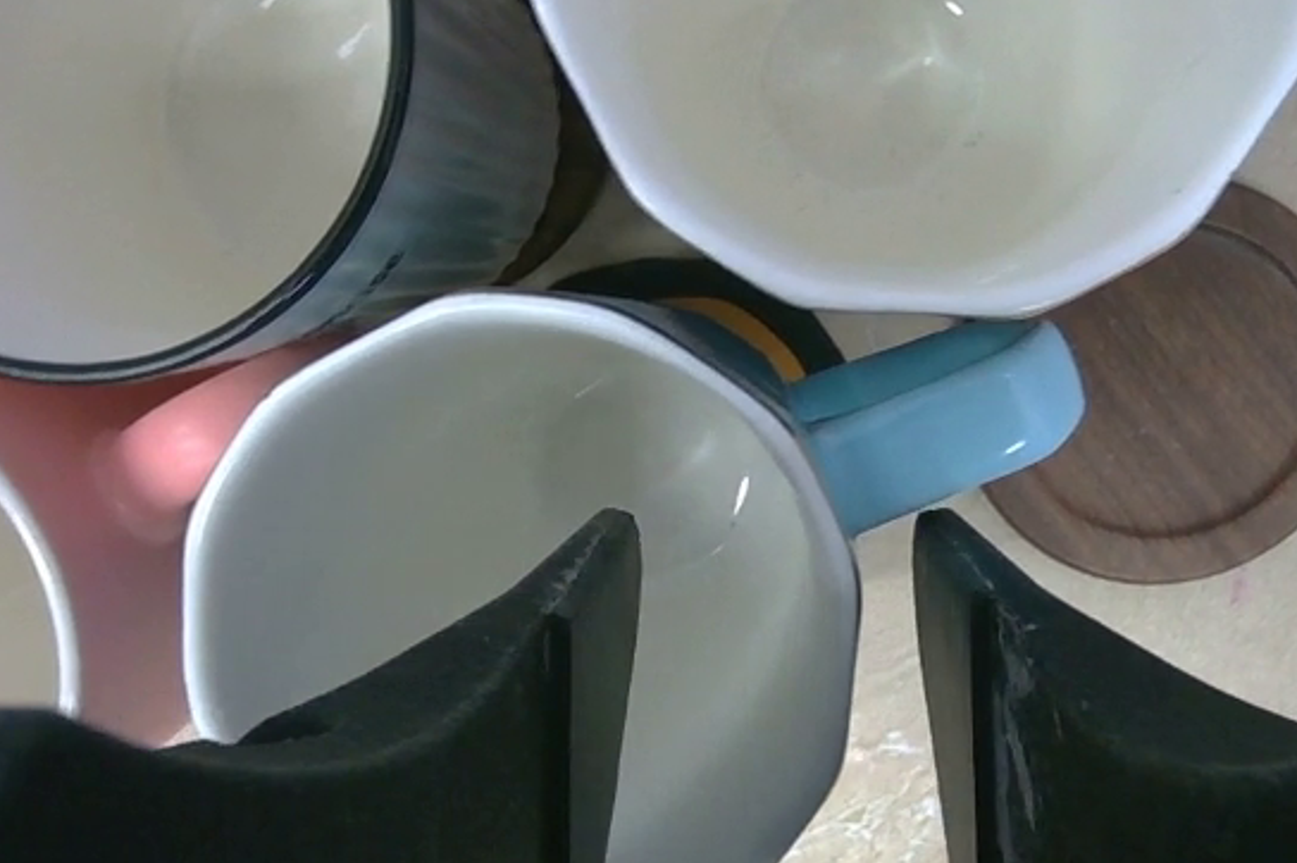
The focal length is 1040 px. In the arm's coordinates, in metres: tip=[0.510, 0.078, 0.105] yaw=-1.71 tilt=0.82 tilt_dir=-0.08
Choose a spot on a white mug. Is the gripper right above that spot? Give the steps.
White mug: at (933, 46)
Where the gripper would land: (802, 462)
Gap right in the picture ≈ 0.027 m
Gap up in the picture ≈ 0.088 m
Picture right, in the arm's axes = (cos(yaw), sin(yaw)) = (cos(-1.71), sin(-1.71)) = (-0.139, -0.990)
Picture up, in the arm's axes = (-sin(yaw), cos(yaw)) = (0.990, -0.139)
Move = gap right * picture right + gap up * picture up = 0.027 * (-0.139, -0.990) + 0.088 * (0.990, -0.139) = (0.083, -0.039) m
Goal = tip + move = (0.510, 0.078) + (0.083, -0.039) = (0.593, 0.039) m
Length of the move = sqrt(0.083^2 + (-0.039)^2) = 0.092 m
Lined up (within 0.02 m)? 0.092 >= 0.02, so no
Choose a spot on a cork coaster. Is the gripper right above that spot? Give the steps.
Cork coaster: at (1193, 475)
Where the gripper would land: (802, 462)
Gap right in the picture ≈ 0.086 m
Gap up in the picture ≈ -0.002 m
Picture right, in the arm's axes = (cos(yaw), sin(yaw)) = (cos(-1.71), sin(-1.71)) = (-0.139, -0.990)
Picture up, in the arm's axes = (-sin(yaw), cos(yaw)) = (0.990, -0.139)
Move = gap right * picture right + gap up * picture up = 0.086 * (-0.139, -0.990) + (-0.002) * (0.990, -0.139) = (-0.014, -0.085) m
Goal = tip + move = (0.510, 0.078) + (-0.014, -0.085) = (0.496, -0.007) m
Length of the move = sqrt((-0.014)^2 + (-0.085)^2) = 0.086 m
Lined up (within 0.02 m)? 0.086 >= 0.02, so no
